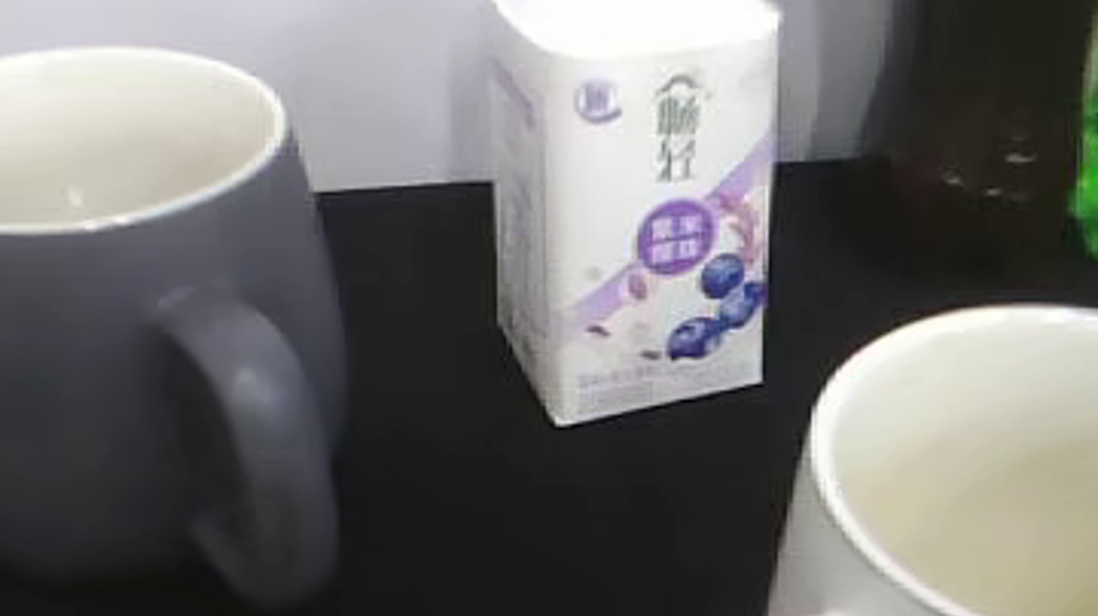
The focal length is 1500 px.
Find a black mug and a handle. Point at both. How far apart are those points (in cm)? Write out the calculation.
Black mug: at (102, 279), depth ~ 25.9 cm
Handle: at (251, 410), depth ~ 25.2 cm
Offset across the image ~ 3.5 cm
Depth offset = 25.9 - 25.2 = 0.7 cm
Total distance = sqrt(offset across the image**2 + depth offset**2) = sqrt(3.5**2 + 0.7**2) = 3.6 cm
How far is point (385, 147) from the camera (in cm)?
43.2
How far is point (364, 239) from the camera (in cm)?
41.2
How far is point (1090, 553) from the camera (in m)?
0.231
